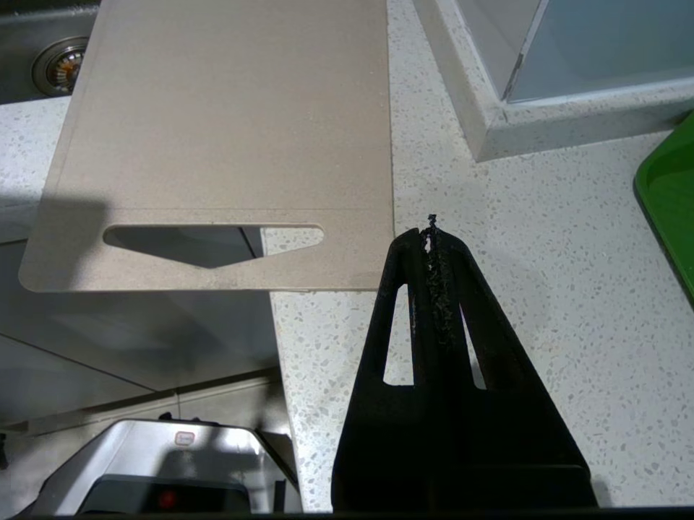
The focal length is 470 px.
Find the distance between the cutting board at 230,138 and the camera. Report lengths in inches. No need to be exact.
14 in

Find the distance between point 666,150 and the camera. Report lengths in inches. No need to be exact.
13 in

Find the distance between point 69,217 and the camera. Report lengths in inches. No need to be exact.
13 in

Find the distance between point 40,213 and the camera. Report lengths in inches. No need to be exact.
13 in

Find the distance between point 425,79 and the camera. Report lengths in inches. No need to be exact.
15 in

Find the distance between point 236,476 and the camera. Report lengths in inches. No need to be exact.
33 in

